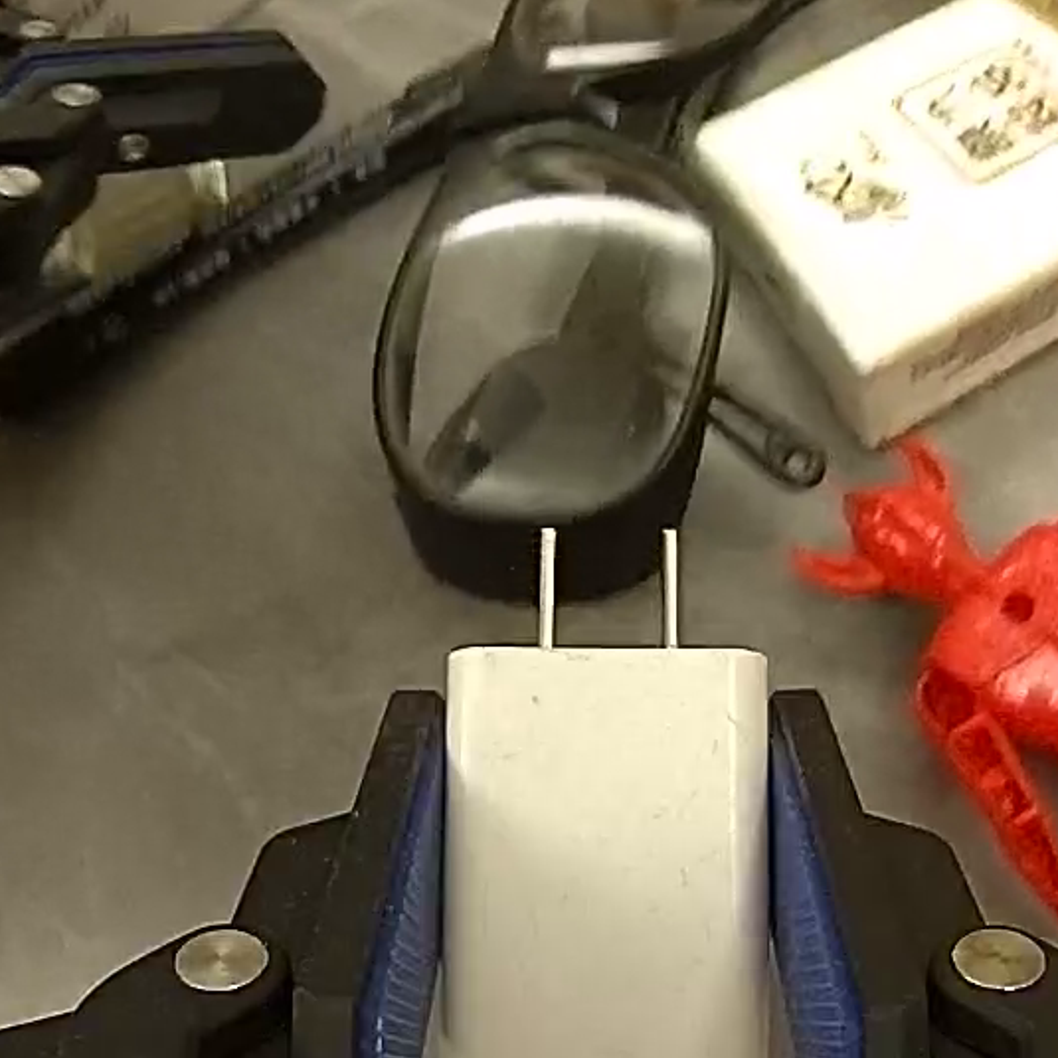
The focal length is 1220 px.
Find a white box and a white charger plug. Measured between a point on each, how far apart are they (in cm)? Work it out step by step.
White box: at (999, 169), depth ~ 16.3 cm
White charger plug: at (604, 776), depth ~ 10.5 cm
Offset in the image plane ~ 8.7 cm
Depth offset = 16.3 - 10.5 = 5.8 cm
Straight-line distance = sqrt(offset in the image plane**2 + depth offset**2) = sqrt(8.7**2 + 5.8**2) = 10.5 cm
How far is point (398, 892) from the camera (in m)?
0.089
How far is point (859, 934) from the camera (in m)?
0.081
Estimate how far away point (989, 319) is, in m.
0.156
